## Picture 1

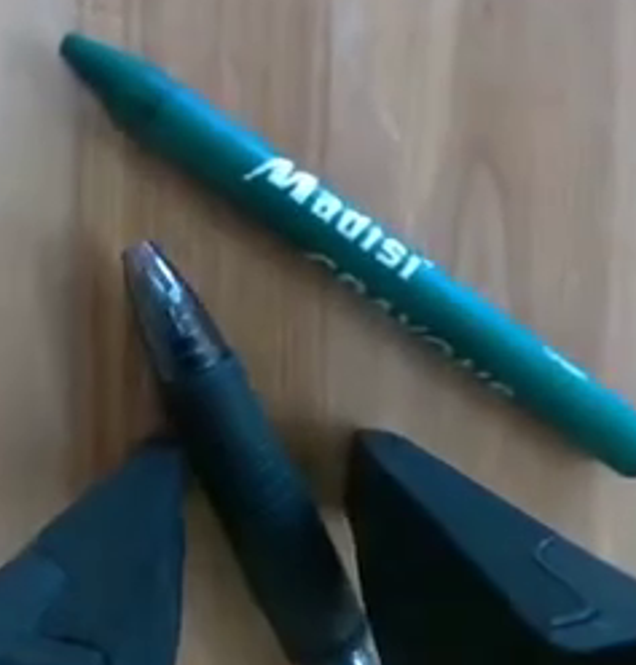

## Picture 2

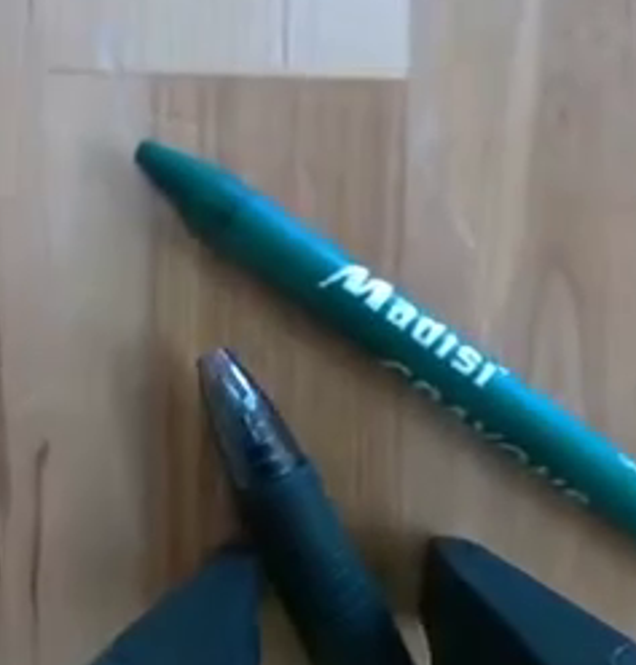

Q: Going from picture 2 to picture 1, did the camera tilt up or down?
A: down
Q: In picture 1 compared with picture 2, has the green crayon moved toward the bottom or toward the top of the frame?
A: toward the top
